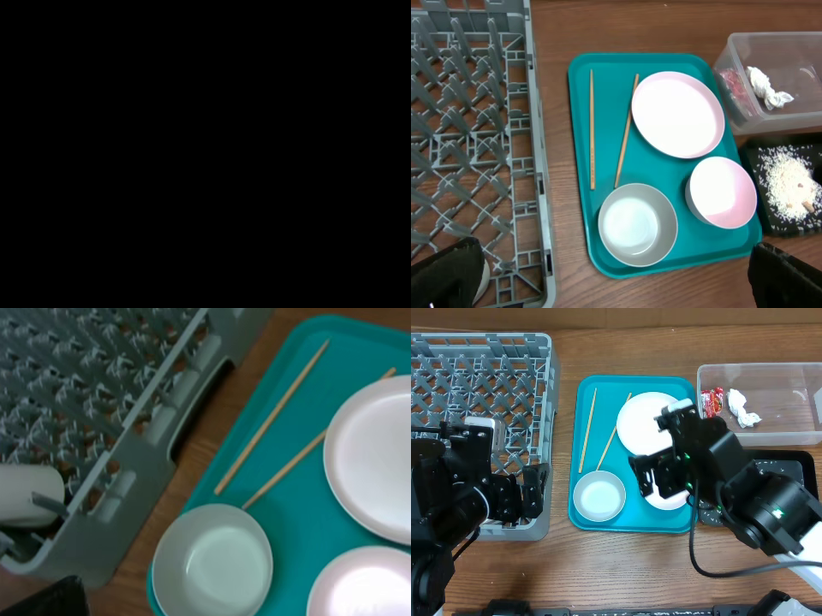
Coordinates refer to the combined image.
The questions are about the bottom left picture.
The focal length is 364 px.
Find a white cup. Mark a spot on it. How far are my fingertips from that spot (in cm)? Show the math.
Where the fingertips would meet: pixel (258, 596), depth ≈ 9.5 cm
White cup: pixel (6, 492), depth ≈ 36.6 cm
Ahead = object depth - fingertip depth = 36.6 - 9.5 = 27.1 cm
Right of the fingertips ≈ -25.8 cm
Down from the fingertips ≈ -0.5 cm
Total distance = √(ahead² + right² + down²) = √(27.1² + (-25.8)² + (-0.5)²) = 37.4 cm
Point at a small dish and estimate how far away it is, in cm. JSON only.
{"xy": [374, 606], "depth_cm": 32.5}
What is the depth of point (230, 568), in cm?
37.8
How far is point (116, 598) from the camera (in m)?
0.403
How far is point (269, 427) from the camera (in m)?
0.436
